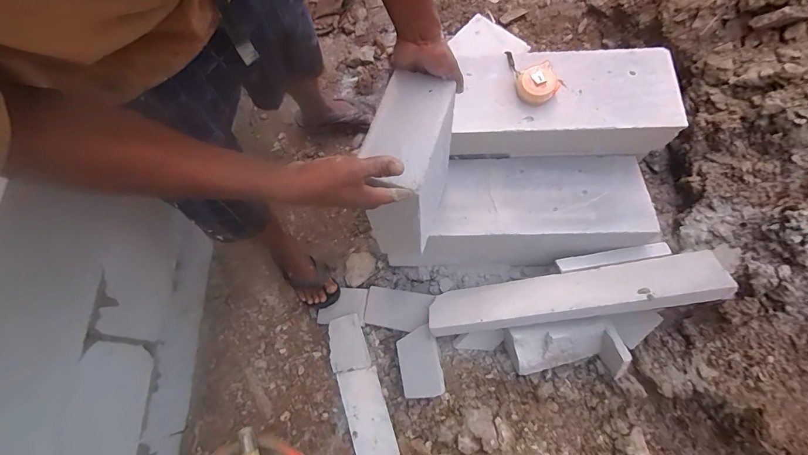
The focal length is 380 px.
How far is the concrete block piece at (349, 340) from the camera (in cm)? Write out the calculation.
Edges: (339, 317), (354, 370)
Actual size ~ 14.9 cm
Apparent size = sqrt((354 - 339)**2 + (370 - 317)**2) = 55 px
Depth = focal length * actual size / apparent size = 380 * 14.9 / 55 = 102.9 cm
